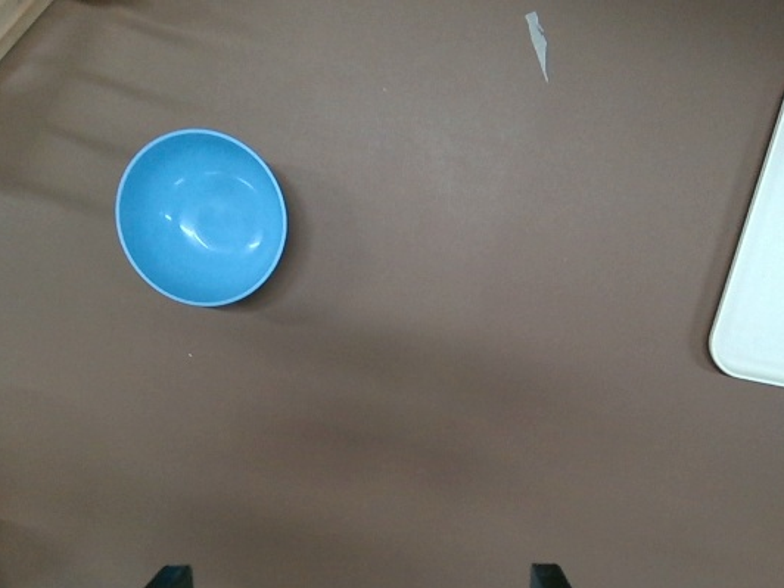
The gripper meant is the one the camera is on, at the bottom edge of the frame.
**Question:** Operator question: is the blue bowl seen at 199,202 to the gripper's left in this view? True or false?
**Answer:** true

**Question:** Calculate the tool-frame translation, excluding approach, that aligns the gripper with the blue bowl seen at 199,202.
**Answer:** You'd move 157 mm to the left and 166 mm up.

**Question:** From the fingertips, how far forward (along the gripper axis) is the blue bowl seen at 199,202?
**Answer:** 326 mm more.

